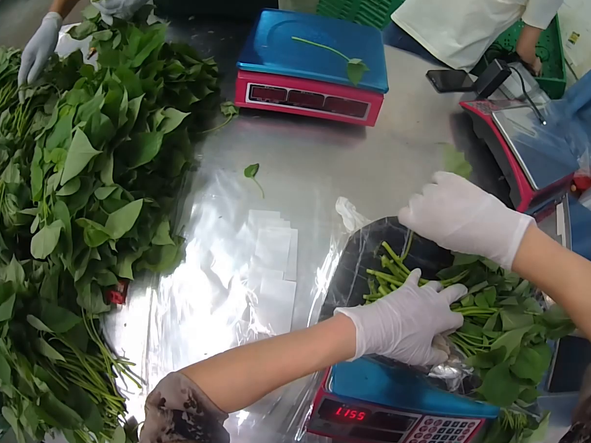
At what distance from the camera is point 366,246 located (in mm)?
396

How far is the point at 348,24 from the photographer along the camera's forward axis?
55.7 cm

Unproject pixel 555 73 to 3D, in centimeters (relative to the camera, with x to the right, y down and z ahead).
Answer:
(112.1, -66.9, 82.5)

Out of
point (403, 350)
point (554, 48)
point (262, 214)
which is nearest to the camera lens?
point (403, 350)

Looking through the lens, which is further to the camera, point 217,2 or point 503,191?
point 217,2

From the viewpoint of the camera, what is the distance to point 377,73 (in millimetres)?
520

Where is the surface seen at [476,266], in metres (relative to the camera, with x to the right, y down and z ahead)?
(0.240, 0.064, 0.346)

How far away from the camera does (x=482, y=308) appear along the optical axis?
0.311 metres

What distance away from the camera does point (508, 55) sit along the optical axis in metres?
0.889

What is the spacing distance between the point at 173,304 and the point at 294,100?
1.387ft

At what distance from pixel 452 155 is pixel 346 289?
216 mm

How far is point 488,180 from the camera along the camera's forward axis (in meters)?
0.622

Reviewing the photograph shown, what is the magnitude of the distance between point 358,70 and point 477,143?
14.43 inches

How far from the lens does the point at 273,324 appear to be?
0.434 metres

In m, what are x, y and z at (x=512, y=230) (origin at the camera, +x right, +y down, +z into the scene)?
(0.188, 0.011, 0.212)

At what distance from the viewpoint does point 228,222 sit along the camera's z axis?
1.644 ft

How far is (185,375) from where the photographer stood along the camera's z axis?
0.250 metres

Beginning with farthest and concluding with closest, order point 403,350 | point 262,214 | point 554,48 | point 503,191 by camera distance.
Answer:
point 554,48 > point 503,191 > point 262,214 > point 403,350

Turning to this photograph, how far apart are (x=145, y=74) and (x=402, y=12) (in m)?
0.707

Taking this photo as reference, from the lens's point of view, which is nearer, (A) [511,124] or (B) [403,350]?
(B) [403,350]

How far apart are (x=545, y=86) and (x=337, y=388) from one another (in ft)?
4.041

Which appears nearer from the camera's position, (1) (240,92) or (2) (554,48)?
(1) (240,92)

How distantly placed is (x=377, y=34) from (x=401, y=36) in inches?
10.41
